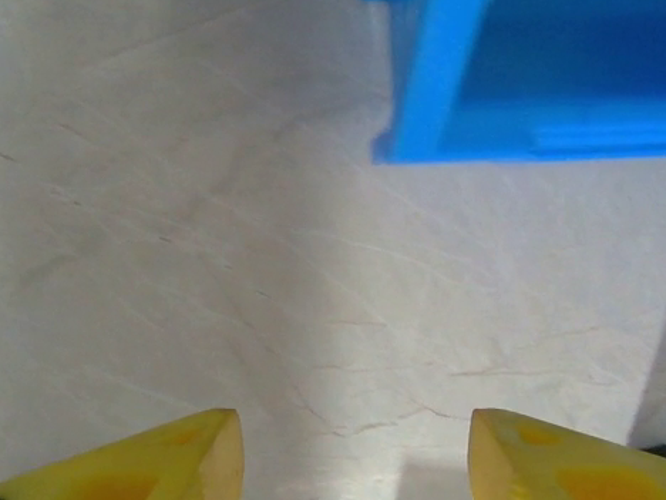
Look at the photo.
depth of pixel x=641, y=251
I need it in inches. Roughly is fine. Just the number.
9

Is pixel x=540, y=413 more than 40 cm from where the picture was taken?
No.

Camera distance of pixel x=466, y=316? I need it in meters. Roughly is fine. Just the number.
0.21

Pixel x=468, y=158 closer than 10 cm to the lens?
No.

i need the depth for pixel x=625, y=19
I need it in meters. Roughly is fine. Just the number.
0.20

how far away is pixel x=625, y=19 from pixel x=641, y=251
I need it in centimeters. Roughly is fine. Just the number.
9

